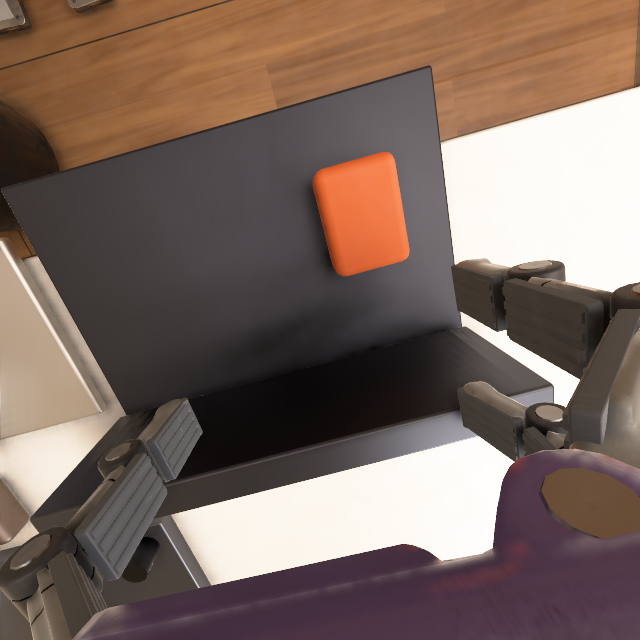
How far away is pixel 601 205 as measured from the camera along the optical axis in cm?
20.7

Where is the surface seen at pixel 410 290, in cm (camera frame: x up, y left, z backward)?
(2.0, -6.3, -21.5)

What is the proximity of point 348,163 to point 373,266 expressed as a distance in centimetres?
5.6

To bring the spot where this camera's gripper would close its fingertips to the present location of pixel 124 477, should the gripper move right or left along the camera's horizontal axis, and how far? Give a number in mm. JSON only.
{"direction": "left", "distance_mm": 65}

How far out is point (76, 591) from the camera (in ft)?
0.219

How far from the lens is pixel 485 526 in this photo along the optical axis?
0.977 ft

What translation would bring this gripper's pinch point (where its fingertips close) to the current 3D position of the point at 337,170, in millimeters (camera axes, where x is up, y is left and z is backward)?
(106, -7, -17)

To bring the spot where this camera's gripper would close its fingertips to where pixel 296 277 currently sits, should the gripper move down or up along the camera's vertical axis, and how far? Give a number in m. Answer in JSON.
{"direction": "up", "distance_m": 0.057}

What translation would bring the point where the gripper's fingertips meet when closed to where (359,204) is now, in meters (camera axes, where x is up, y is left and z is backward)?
(0.090, -0.019, -0.023)

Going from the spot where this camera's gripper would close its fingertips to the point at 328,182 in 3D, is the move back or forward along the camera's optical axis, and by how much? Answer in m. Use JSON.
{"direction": "forward", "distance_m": 0.018}

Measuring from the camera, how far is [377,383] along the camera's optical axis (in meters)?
0.181

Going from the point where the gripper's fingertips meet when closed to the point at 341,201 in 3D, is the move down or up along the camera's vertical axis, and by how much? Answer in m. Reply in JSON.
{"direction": "up", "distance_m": 0.092}

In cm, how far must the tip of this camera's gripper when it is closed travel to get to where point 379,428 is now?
3.5

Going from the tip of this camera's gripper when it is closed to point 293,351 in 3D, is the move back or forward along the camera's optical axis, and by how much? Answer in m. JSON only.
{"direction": "forward", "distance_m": 0.080}

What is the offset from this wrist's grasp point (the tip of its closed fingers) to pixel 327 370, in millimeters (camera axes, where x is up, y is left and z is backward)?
(-6, -3, -66)

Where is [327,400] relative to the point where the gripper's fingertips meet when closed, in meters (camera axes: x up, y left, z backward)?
(-0.018, -0.002, -0.034)

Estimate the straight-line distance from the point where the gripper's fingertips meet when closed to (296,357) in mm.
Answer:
84

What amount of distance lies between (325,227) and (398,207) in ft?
0.135

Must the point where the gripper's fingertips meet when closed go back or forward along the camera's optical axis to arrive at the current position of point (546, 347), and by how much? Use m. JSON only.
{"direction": "back", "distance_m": 0.062}

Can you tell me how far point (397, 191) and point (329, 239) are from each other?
0.044 meters
